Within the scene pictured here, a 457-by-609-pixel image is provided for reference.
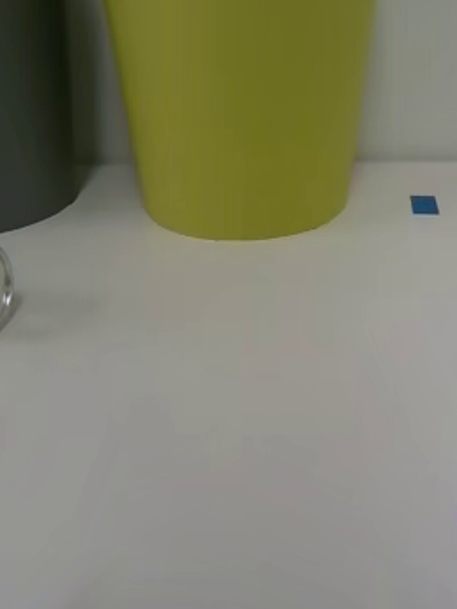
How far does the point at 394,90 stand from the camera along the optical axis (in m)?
0.594

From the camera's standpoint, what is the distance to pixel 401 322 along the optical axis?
383 mm

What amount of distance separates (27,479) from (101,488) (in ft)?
0.107

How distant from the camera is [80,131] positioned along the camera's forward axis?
63.6cm

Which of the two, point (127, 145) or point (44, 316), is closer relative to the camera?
point (44, 316)

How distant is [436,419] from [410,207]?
0.834 feet

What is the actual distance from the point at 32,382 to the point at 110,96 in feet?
1.146

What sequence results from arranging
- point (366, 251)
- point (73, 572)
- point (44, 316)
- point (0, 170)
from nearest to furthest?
point (73, 572), point (44, 316), point (366, 251), point (0, 170)

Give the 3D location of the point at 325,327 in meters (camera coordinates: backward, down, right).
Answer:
(-0.380, 0.013, 0.053)

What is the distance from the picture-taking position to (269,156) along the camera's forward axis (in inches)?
17.81

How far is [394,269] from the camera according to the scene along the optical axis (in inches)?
17.28

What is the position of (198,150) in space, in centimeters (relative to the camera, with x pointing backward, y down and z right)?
(-45.3, -10.0, -2.0)

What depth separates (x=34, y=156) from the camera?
506 mm

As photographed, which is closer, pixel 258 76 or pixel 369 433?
pixel 369 433

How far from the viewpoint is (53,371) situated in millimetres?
352

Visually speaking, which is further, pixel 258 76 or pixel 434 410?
pixel 258 76

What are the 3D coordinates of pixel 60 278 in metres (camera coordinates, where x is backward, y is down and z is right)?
(-0.444, -0.017, -0.108)

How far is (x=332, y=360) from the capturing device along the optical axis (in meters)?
0.352

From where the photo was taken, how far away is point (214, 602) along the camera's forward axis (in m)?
0.229

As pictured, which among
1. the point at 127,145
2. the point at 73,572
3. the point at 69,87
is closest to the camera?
the point at 73,572

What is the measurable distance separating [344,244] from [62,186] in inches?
8.96

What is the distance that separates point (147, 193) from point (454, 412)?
290 mm

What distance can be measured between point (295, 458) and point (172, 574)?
7.6 cm
